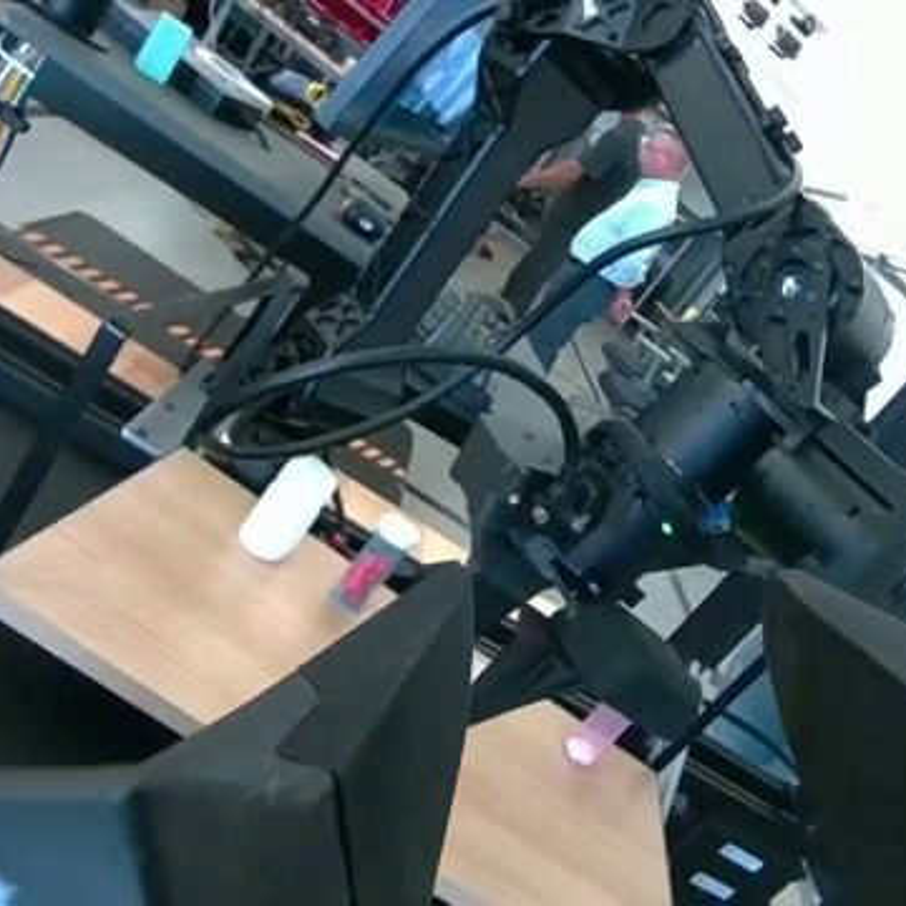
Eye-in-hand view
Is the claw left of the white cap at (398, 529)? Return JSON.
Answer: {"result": false}
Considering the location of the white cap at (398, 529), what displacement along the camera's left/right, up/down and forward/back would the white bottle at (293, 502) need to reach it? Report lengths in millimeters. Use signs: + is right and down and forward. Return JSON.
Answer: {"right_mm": 56, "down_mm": 19, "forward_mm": 30}
